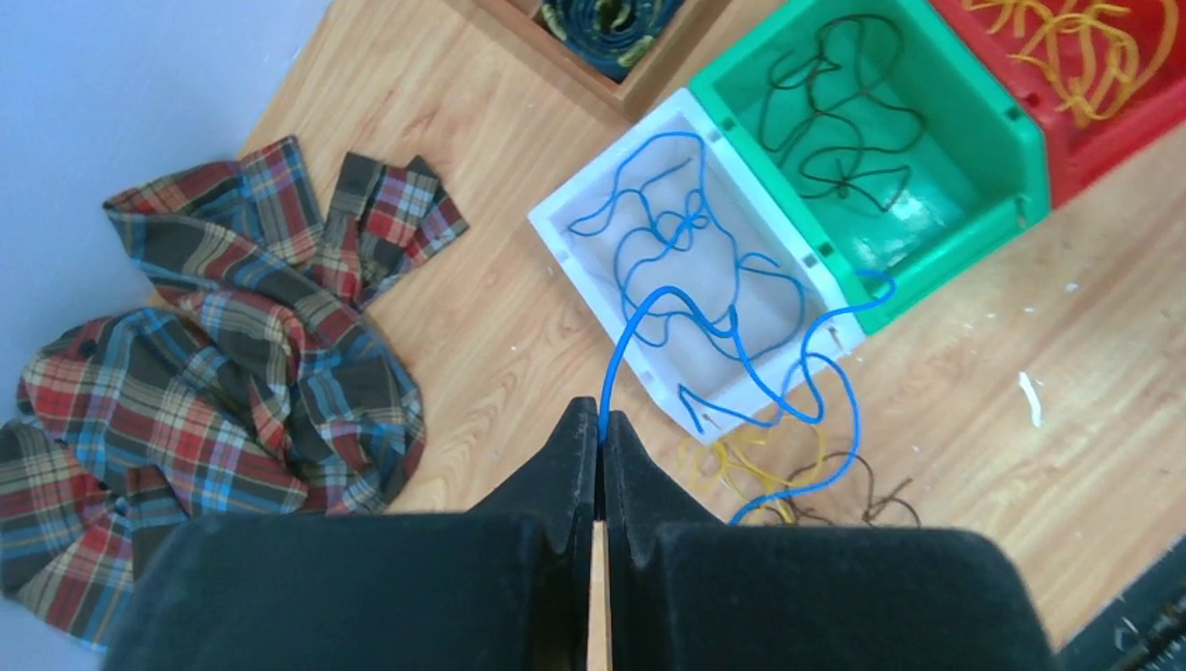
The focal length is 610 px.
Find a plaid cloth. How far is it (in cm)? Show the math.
Location: (228, 401)
Endpoints: (34, 359), (424, 436)
Apparent size = sqrt((424 - 34)**2 + (436 - 359)**2) = 398 px
Physical size ~ 30.7 cm
Distance from the camera = focal length * physical size / apparent size = 610 * 30.7 / 398 = 47.1 cm
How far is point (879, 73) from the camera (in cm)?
37.3
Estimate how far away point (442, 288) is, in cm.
47.1
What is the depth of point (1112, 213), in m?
0.358
